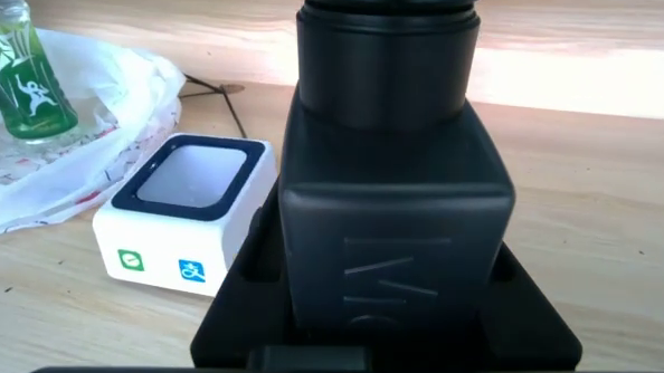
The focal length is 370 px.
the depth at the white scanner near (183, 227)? 23.3 centimetres.
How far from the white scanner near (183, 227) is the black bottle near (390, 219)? Around 20.5 centimetres, point to point.
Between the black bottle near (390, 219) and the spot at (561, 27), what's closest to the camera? I'd say the black bottle near (390, 219).
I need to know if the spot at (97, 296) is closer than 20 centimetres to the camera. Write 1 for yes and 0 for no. 0
